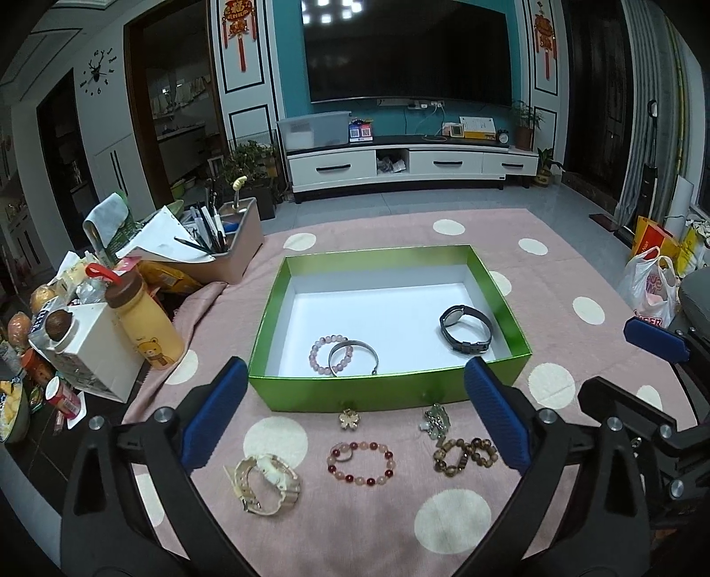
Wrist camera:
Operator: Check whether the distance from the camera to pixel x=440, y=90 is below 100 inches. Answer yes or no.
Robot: yes
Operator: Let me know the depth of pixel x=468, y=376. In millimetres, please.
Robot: Maybe 105 millimetres.
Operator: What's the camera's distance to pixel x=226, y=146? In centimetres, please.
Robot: It's roughly 182 centimetres from the lens.
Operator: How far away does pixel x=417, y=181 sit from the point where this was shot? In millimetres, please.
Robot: 1905 millimetres.
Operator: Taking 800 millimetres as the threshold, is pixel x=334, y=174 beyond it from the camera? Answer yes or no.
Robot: yes
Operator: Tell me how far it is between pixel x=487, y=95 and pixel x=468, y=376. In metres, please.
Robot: approx 2.44 metres
